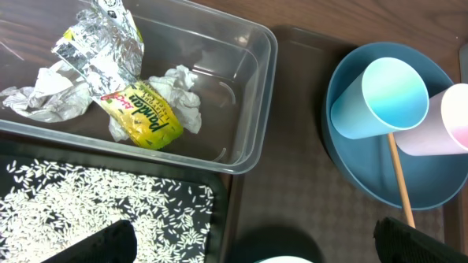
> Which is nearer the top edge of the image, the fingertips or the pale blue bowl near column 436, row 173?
the pale blue bowl near column 436, row 173
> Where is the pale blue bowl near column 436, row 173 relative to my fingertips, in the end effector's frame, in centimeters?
right: 22.9, down: 10.3 and forward: 19.7
